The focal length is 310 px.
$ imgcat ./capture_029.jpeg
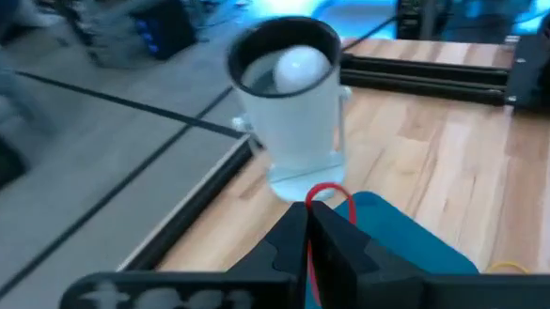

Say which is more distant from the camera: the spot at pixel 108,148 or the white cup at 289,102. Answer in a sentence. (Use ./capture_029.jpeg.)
Of the two, the spot at pixel 108,148 and the white cup at 289,102, the farther is the spot at pixel 108,148.
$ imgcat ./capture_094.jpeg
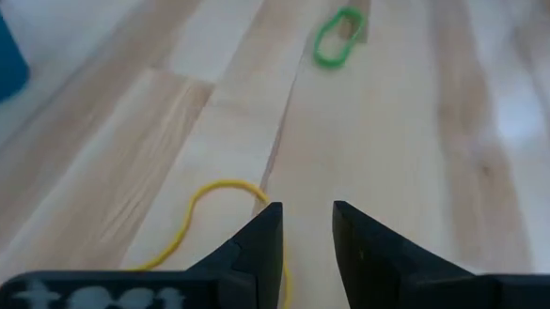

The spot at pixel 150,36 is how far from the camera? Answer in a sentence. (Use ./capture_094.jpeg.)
The camera's distance to the spot at pixel 150,36 comes out to 0.21 metres.
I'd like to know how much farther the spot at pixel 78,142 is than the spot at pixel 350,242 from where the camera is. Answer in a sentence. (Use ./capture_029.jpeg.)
From the camera, the spot at pixel 78,142 is more distant than the spot at pixel 350,242 by 2.34 metres.
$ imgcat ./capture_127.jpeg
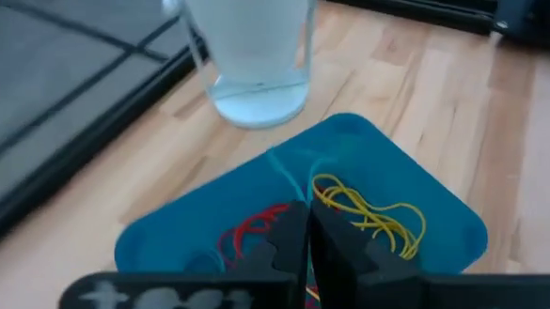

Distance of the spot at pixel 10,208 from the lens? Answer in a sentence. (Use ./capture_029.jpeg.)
The spot at pixel 10,208 is at a depth of 1.99 metres.
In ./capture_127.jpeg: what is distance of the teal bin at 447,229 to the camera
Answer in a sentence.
In camera coordinates, the teal bin at 447,229 has a depth of 0.19 metres.
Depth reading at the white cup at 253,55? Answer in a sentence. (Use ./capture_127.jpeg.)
The camera is separated from the white cup at 253,55 by 0.27 metres.
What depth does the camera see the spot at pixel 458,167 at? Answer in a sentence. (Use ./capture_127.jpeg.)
From the look of it, the spot at pixel 458,167 is 0.27 metres from the camera.
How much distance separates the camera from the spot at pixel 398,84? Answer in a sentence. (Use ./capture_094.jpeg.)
The spot at pixel 398,84 has a depth from the camera of 0.20 metres.
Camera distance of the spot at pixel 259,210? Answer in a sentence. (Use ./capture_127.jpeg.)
The depth of the spot at pixel 259,210 is 0.24 metres.
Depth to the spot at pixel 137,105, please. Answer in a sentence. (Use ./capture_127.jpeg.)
The z-distance from the camera to the spot at pixel 137,105 is 0.33 metres.
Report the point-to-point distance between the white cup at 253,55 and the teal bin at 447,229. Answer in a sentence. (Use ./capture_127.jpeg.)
The white cup at 253,55 and the teal bin at 447,229 sit about 0.20 metres from each other.
